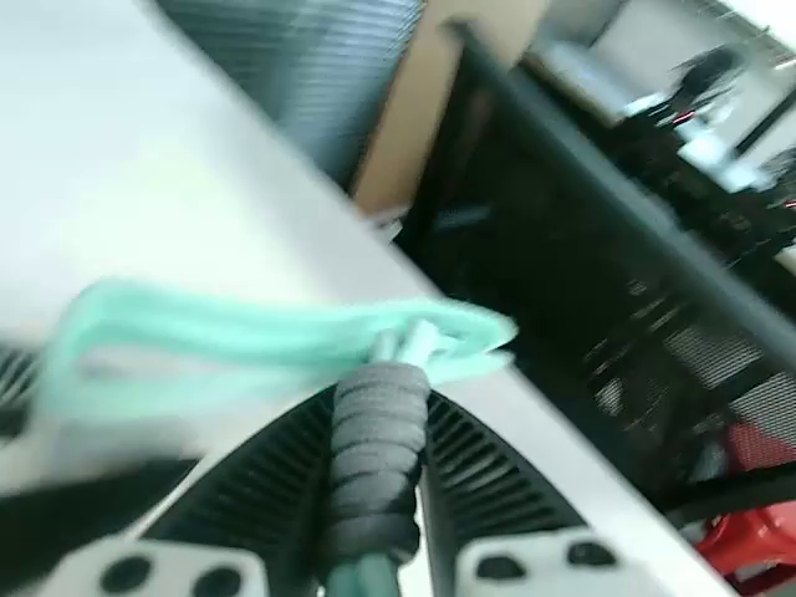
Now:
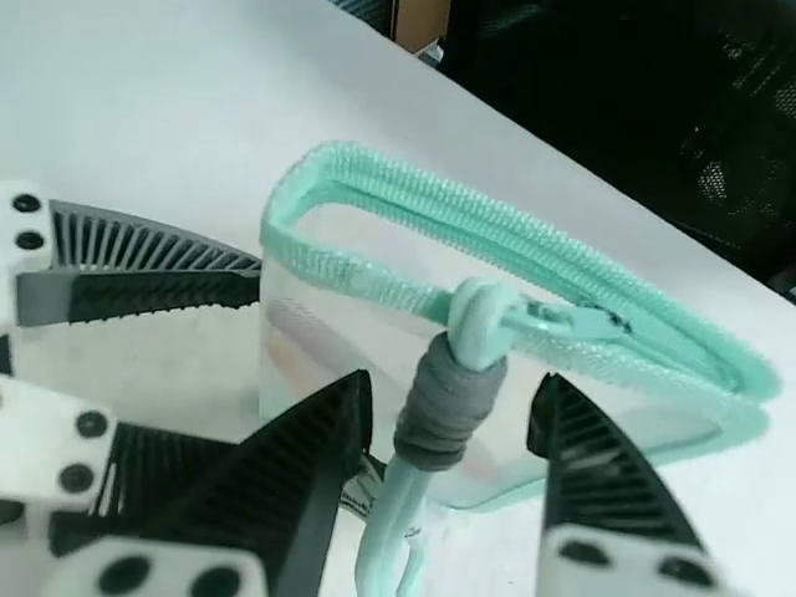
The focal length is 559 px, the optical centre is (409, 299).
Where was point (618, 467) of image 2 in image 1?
on the gripper
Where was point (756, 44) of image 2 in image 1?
[660, 290]
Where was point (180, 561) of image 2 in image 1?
on the gripper
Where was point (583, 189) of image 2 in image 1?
[501, 379]
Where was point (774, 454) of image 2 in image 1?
out of view
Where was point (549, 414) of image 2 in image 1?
on the gripper
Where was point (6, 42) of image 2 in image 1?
out of view
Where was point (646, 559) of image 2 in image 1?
on the gripper
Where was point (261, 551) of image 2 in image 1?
on the gripper
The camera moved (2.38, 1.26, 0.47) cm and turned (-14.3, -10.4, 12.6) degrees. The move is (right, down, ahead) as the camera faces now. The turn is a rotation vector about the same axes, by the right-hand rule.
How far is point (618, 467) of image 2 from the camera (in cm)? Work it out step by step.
Same point in image 1: it moves with the camera, so can't triangulate
Estimated depth ≈ 9.8 cm
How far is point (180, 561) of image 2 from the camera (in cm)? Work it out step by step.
Same point in image 1: it moves with the camera, so can't triangulate
Estimated depth ≈ 7.3 cm
